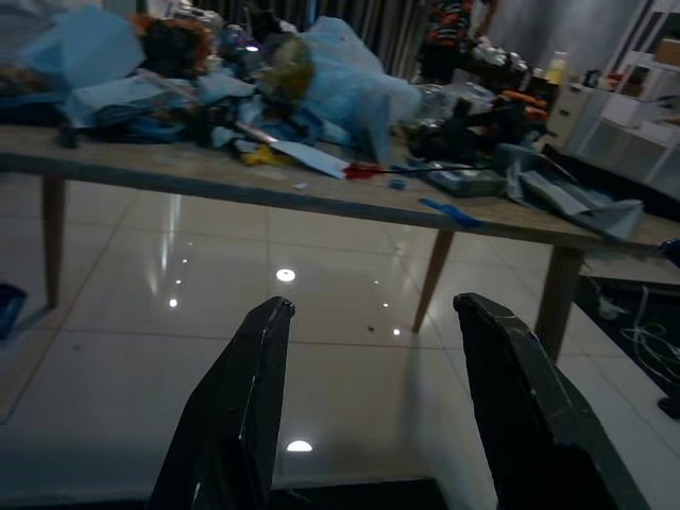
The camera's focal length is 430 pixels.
Is the gap between the camera and the surface at <336, 89> smaller than 0.89 m? -> Yes
What's the depth of the surface at <68, 296> in this frame? -> 1.146 m
The surface at <512, 146> farther than the surface at <49, 149> by? -> 0.218 m
How far away does the surface at <413, 344> sit from the point where this was shot? -> 1.335 m
Tell me the distance from the viewpoint to the surface at <231, 427>. -> 0.068 m
Let me check the distance from the surface at <336, 89> to the surface at <122, 106>. -> 0.259 m
Give me the depth of the surface at <122, 106>. -> 0.441 m
Measure the surface at <49, 149> to the surface at <512, 146>, straight line. -> 0.555 m
